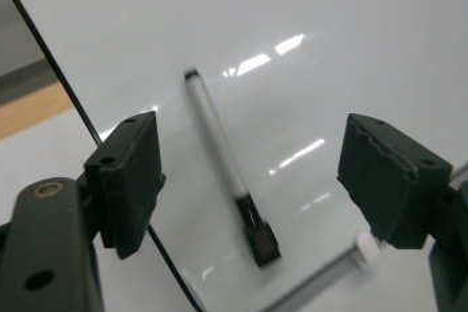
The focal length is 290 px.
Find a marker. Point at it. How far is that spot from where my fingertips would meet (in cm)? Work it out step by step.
Where the fingertips would meet: pixel (246, 147), depth ~ 10.8 cm
Marker: pixel (258, 231), depth ~ 17.1 cm
Ahead = object depth - fingertip depth = 17.1 - 10.8 = 6.3 cm
Right of the fingertips ~ 1.0 cm
Down from the fingertips ~ 4.7 cm
Total distance = sqrt(ahead**2 + right**2 + down**2) = sqrt(6.3**2 + 1.0**2 + 4.7**2) = 7.9 cm
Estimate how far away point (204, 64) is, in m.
0.167
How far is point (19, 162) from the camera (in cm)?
30.8
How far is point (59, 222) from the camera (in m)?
0.064
